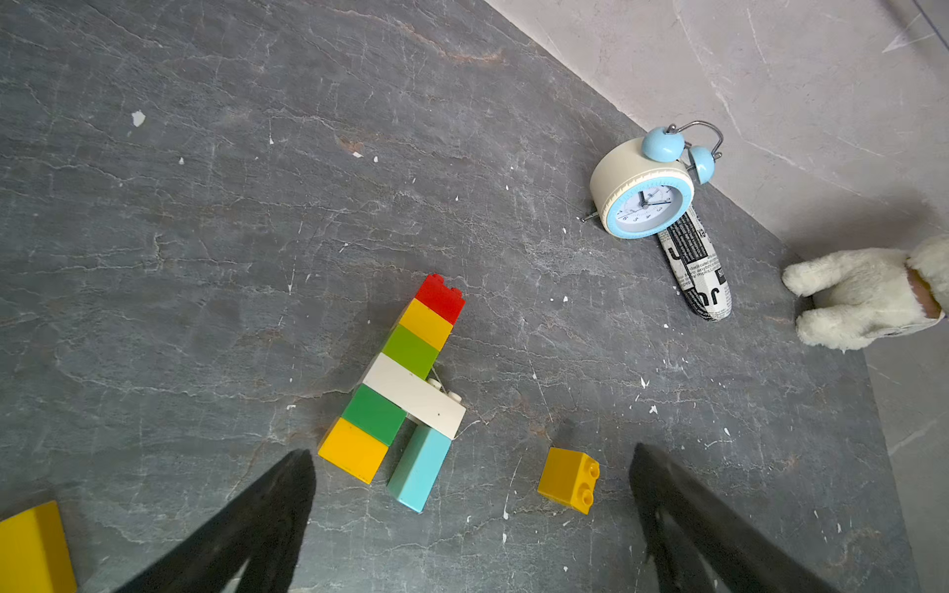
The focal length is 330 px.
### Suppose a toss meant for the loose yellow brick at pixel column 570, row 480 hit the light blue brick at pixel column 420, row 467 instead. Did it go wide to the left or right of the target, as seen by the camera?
Left

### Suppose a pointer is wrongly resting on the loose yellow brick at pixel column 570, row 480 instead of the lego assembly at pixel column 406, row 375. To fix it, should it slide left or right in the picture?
Left

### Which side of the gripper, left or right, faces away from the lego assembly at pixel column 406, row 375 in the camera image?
Right

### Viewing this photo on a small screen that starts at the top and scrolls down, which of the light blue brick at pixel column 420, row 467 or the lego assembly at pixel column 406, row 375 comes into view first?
The lego assembly

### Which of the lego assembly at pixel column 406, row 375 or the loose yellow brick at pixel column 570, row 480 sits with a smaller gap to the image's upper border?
The lego assembly

